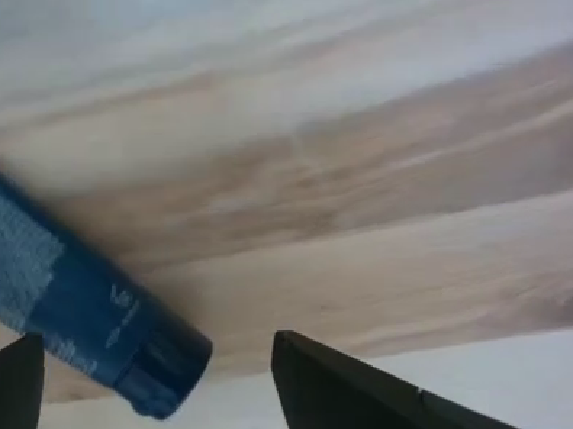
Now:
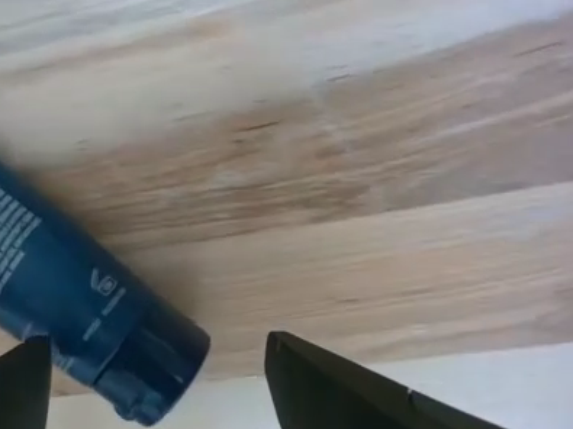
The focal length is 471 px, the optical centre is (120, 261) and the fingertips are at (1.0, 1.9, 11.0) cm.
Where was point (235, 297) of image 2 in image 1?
[231, 307]
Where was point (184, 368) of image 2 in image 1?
[191, 369]
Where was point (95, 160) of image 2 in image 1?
[107, 192]
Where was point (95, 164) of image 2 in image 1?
[107, 195]
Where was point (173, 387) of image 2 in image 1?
[182, 385]
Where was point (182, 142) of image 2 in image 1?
[182, 176]
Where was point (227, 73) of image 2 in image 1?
[220, 118]
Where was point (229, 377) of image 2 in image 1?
[228, 377]
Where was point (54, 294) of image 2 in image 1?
[78, 308]
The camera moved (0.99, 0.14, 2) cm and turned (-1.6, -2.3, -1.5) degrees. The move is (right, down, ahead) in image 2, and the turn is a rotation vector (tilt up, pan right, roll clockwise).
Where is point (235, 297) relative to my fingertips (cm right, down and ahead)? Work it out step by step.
Same point in image 1: (231, 307)
Lens distortion: small
Without the rotation = (231, 307) rotated by (1.6, 2.3, 1.5) degrees = (250, 297)
Shift in x = 250 - 235 = 15 px
Pixels from centre = 250 - 120 = 130 px
Depth = (focal length × move right - pixels from centre × move ahead) / shift = (471 × 0.99 - 130 × 2) / 15 = (466.29 - 260) / 15 = 206.29 / 15 = 13.8 cm
Right of the camera = (x - centre x) × depth / focal length = (235 - 120) × 13.8 / 471 = 3.4 cm
Down from the camera = (y - centre y) × depth / focal length = (297 - 261) × 13.8 / 471 = 1.1 cm
Offset = (right, down, depth) - fingertips = (3.4, 1.1, 13.8) - (1.0, 1.9, 11.0) = (2.4, -0.8, 2.8) cm
Between the fingers? no
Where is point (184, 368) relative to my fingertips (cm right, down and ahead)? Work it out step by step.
Same point in image 1: (191, 369)
Lens distortion: small
Without the rotation = (191, 369) rotated by (1.6, 2.3, 1.5) degrees = (207, 358)
Shift in x = 207 - 184 = 23 px
Pixels from centre = 207 - 120 = 87 px
Depth = (focal length × move right - pixels from centre × move ahead) / shift = (471 × 0.99 - 87 × 2) / 23 = (466.29 - 174) / 23 = 292.29 / 23 = 12.7 cm
Right of the camera = (x - centre x) × depth / focal length = (184 - 120) × 12.7 / 471 = 1.7 cm
Down from the camera = (y - centre y) × depth / focal length = (368 - 261) × 12.7 / 471 = 2.9 cm
Offset = (right, down, depth) - fingertips = (1.7, 2.9, 12.7) - (1.0, 1.9, 11.0) = (0.7, 1.0, 1.7) cm
Between the fingers? maybe
